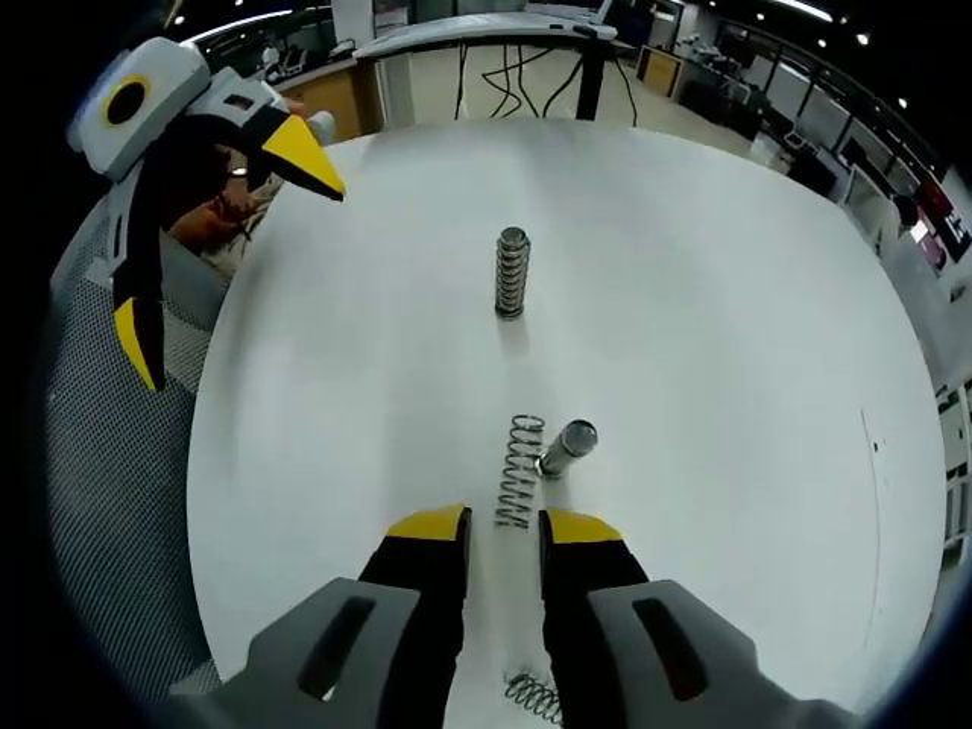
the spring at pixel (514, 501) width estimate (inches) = 0.7
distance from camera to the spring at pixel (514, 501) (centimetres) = 14.0
